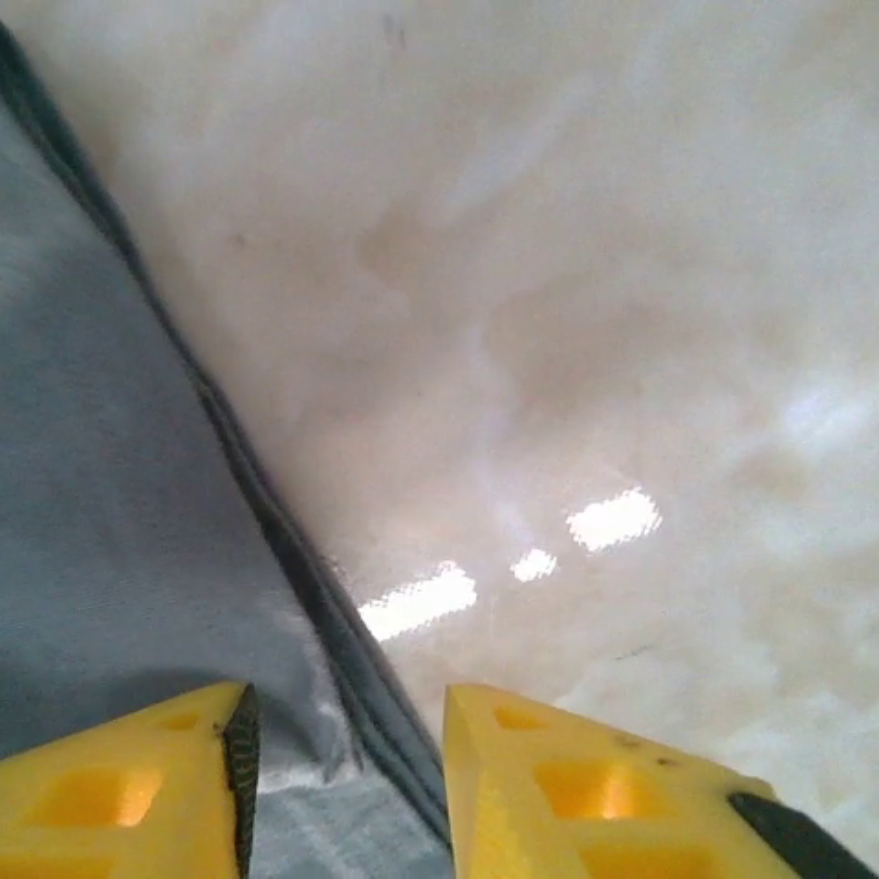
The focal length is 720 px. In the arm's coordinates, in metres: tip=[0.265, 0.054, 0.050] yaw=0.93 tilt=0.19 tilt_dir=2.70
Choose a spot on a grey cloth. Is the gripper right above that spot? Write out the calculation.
Grey cloth: at (17, 553)
Where the gripper would land: (355, 580)
Error right in the picture: about -0.061 m
Error up in the picture: about 0.007 m
Picture right, in the arm's axes = (cos(yaw), sin(yaw)) = (cos(0.93), sin(0.93)) = (0.598, 0.802)
Picture up, in the arm's axes = (-sin(yaw), cos(yaw)) = (-0.802, 0.598)
Move = error right * picture right + error up * picture up = -0.061 * (0.598, 0.802) + 0.007 * (-0.802, 0.598) = (-0.042, -0.045) m
Target = tip + move = (0.265, 0.054) + (-0.042, -0.045) = (0.223, 0.009) m
Length of the move = sqrt((-0.042)^2 + (-0.045)^2) = 0.062 m
Lined up (within 0.02 m)? 0.062 >= 0.02, so no
